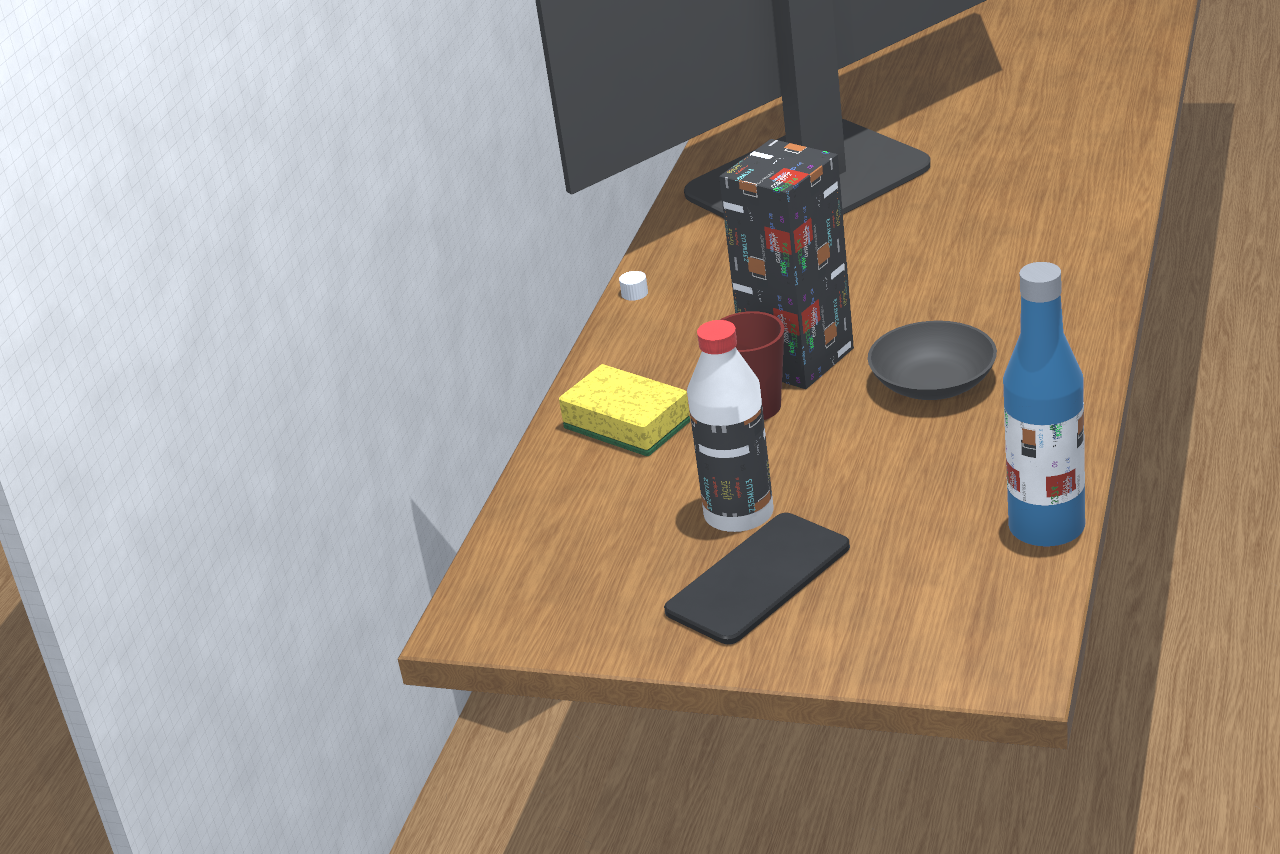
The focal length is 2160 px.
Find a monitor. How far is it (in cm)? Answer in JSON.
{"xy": [720, 73], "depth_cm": 210.8}
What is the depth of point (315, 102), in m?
2.157
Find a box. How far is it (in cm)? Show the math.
Position in the image: (791, 252)
Edges: (776, 140), (796, 386)
Span in the image = sqrt((796 - 776)^2 + (386 - 140)^2) = 247 px
Actual span ≈ 21.8 cm
Distance from the camera = focal length * actual span / span in the image = 2160 * 21.8 / 247 = 190.6 cm
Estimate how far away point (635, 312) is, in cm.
206.7
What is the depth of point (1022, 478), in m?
1.663
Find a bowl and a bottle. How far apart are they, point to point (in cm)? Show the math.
Bowl: pixel (932, 359), depth ≈ 192.5 cm
Bottle: pixel (729, 433), depth ≈ 170.3 cm
Difference across the image ≈ 20.1 cm
Depth difference = 192.5 - 170.3 = 22.2 cm
Distance = sqrt(difference across the image^2 + depth difference^2) = sqrt(20.1^2 + 22.2^2) = 29.9 cm
